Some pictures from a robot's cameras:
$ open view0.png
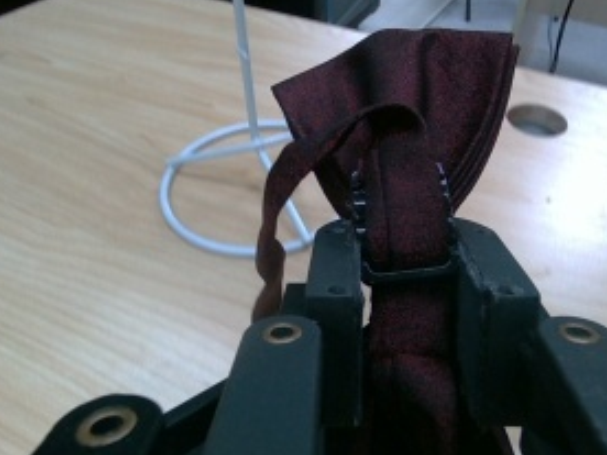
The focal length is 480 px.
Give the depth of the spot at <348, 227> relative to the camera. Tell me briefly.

About 101 mm from the camera.

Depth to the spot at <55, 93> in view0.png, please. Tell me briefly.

Looks like 437 mm.

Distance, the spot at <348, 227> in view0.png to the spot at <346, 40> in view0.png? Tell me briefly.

Roughly 417 mm.

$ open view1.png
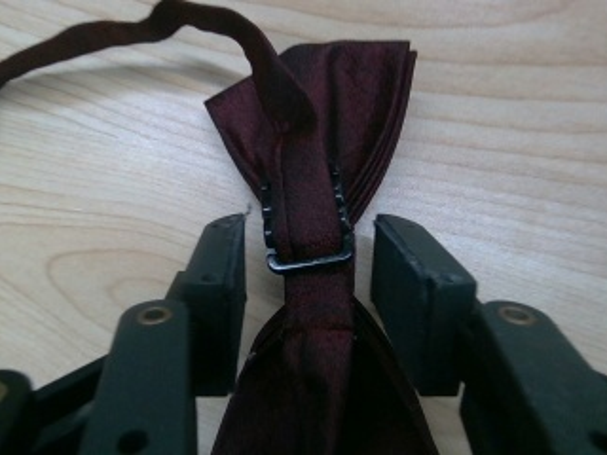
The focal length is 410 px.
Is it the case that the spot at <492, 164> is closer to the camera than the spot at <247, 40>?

no

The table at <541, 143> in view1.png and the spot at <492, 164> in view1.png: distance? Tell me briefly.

My estimate is 15 mm.

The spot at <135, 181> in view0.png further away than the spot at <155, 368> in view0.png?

yes

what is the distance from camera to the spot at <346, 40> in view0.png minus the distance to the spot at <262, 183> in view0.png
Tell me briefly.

It's 146 mm deeper.

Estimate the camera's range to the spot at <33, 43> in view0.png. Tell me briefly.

Roughly 509 mm.

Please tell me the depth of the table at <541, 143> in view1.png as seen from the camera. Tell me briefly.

120 mm from the camera.

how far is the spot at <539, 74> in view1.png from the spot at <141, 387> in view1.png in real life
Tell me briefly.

Around 132 mm, point to point.

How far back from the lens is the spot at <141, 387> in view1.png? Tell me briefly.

About 53 mm from the camera.

